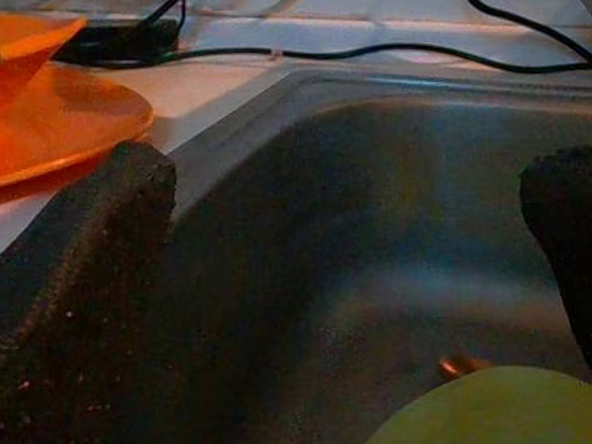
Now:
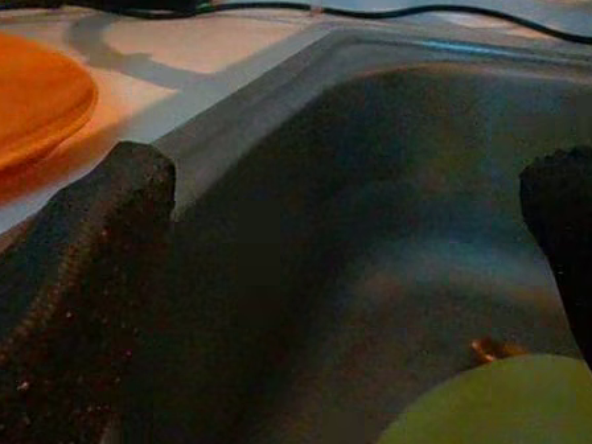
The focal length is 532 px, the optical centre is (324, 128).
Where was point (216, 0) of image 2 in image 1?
[181, 48]
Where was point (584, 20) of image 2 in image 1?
[521, 52]
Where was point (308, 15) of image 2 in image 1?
[269, 58]
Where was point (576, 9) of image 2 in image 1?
[513, 43]
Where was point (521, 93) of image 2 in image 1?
[469, 121]
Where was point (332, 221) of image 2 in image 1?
[300, 251]
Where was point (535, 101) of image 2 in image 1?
[482, 127]
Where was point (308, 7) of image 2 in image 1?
[269, 51]
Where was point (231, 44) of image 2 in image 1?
[197, 89]
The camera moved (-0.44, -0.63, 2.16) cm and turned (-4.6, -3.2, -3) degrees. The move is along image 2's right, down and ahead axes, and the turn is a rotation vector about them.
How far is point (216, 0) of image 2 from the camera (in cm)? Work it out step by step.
Same point in image 1: (181, 48)
Lens distortion: small
With the camera's turn undone = (181, 48) rotated by (4.6, 3.2, 3) degrees = (216, -2)
Disparity in y = -2 - 0 = -2 px, too small to triangulate
Depth ≈ 48.8 cm
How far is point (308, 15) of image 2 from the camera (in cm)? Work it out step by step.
Same point in image 1: (269, 58)
Lens distortion: small
With the camera's turn undone = (269, 58) rotated by (4.6, 3.2, 3) degrees = (303, 12)
Disparity in x = 303 - 308 = -5 px, too small to triangulate
Depth ≈ 45.3 cm
